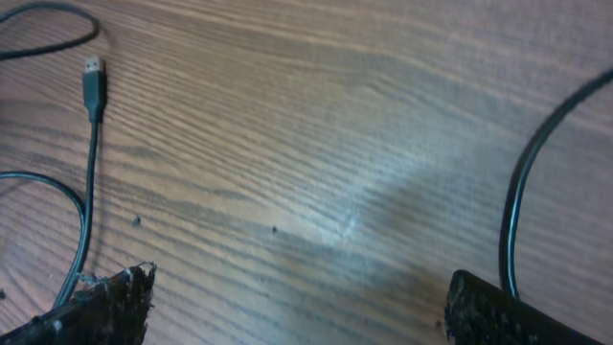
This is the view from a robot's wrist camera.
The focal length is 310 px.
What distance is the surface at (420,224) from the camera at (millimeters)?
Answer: 150
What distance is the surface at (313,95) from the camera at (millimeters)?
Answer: 177
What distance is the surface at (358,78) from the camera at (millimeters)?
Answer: 171
